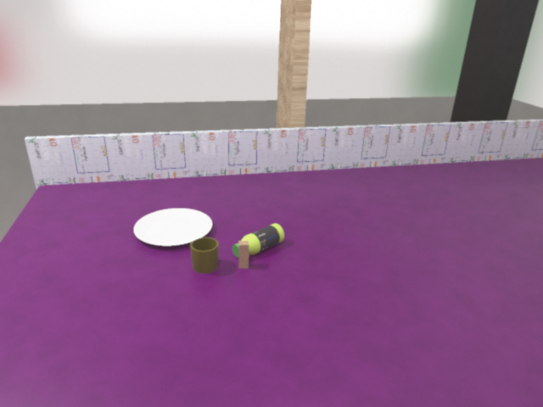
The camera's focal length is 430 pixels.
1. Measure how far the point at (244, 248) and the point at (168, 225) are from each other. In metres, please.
about 0.28 m
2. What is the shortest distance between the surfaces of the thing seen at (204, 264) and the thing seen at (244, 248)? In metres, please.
about 0.05 m
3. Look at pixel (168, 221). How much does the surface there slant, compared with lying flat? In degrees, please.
about 2°
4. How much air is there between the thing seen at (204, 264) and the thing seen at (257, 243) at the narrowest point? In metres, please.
about 0.04 m
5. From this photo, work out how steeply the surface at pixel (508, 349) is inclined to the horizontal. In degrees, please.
about 0°
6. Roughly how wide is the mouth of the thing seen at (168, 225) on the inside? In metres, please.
about 0.19 m
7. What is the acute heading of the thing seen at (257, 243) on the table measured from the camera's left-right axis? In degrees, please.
about 43°
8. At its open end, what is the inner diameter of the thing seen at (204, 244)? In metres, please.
about 0.05 m
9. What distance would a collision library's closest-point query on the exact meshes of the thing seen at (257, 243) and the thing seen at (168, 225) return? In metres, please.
about 0.10 m
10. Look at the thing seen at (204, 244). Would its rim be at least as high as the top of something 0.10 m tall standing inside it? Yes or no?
no
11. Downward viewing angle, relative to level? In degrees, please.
about 26°
